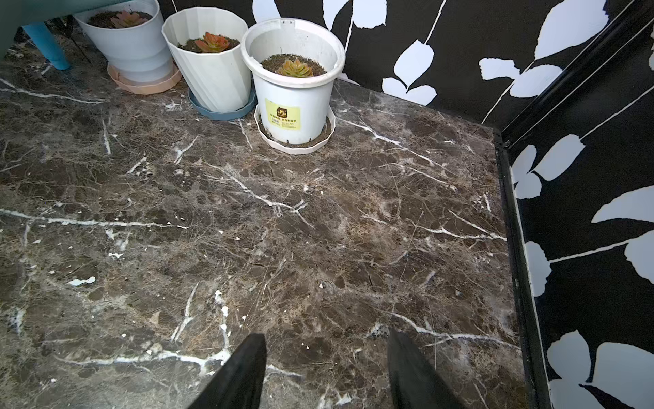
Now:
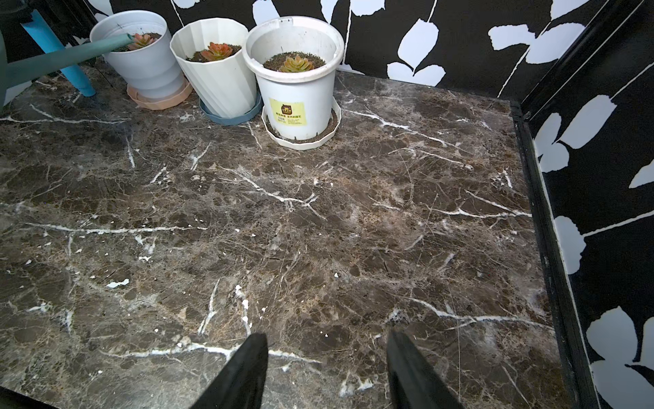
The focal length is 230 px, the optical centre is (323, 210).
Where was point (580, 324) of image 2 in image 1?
[542, 345]
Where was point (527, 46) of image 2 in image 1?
[512, 80]
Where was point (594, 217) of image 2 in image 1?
[560, 245]
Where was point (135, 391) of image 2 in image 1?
[93, 402]
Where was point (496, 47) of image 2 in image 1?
[484, 77]
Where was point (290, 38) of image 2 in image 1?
[291, 40]
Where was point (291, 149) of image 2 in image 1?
[282, 152]
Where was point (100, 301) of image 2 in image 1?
[59, 300]
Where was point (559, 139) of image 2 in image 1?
[533, 170]
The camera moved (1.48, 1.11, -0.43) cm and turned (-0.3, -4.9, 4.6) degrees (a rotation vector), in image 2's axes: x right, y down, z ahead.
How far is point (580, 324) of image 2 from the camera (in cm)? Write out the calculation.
Match in image 1: (542, 345)
Lens distortion: small, but non-square pixels can throw off triangulation
Estimated depth ≈ 37.6 cm
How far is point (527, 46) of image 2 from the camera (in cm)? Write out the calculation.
Match in image 1: (512, 80)
Lens distortion: small, but non-square pixels can throw off triangulation
Estimated depth ≈ 48.5 cm
